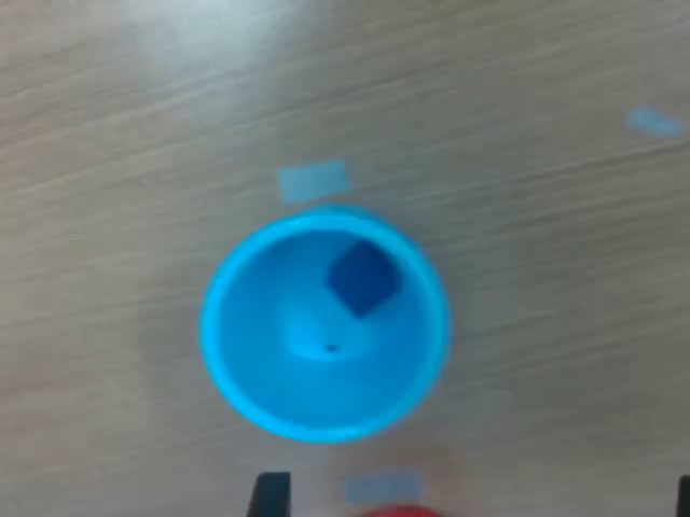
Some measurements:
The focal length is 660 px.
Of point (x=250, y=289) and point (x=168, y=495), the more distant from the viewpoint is point (x=168, y=495).
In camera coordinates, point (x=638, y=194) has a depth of 12.5 inches.
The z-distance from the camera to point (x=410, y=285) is 12.7 inches.
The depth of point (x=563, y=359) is 13.6 inches.
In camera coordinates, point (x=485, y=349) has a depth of 13.6 inches.
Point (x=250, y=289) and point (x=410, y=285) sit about 3.1 inches from each other.
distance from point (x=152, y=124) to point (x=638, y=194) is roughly 9.2 inches
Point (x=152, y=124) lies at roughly 12.4 inches from the camera.
